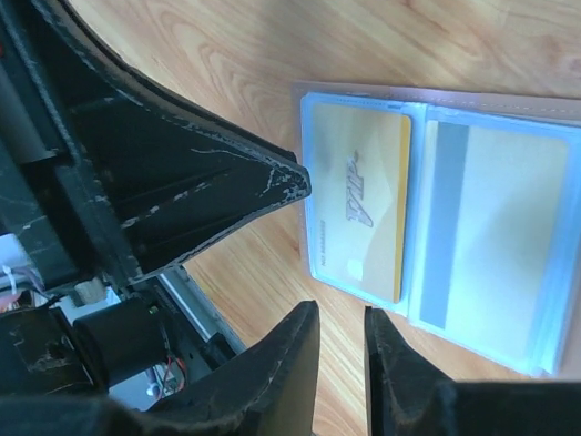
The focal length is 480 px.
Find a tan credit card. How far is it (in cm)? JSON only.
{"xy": [358, 158], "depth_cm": 21.1}
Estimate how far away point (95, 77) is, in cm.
14.0
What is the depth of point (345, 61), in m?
0.209
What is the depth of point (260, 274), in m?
0.306
